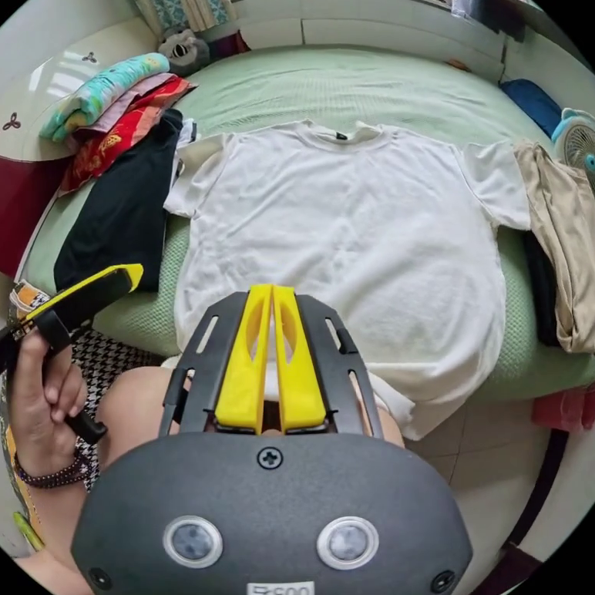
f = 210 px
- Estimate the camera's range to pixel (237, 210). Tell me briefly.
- Along the camera's viewing axis, pixel (237, 210) is 33.2 centimetres out.
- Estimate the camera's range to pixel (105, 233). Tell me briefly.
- Along the camera's viewing axis, pixel (105, 233) is 30.6 centimetres out.
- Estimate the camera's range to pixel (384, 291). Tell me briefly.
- Along the camera's viewing axis, pixel (384, 291) is 25.9 centimetres out.
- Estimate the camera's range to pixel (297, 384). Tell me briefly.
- Along the camera's viewing axis, pixel (297, 384) is 6.9 centimetres out.
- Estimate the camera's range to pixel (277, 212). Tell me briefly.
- Along the camera's viewing axis, pixel (277, 212) is 32.3 centimetres out.
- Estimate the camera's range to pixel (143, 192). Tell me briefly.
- Along the camera's viewing axis, pixel (143, 192) is 31.4 centimetres out.
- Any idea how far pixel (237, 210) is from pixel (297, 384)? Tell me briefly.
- The distance of pixel (237, 210) from pixel (297, 384) is about 33.0 centimetres.
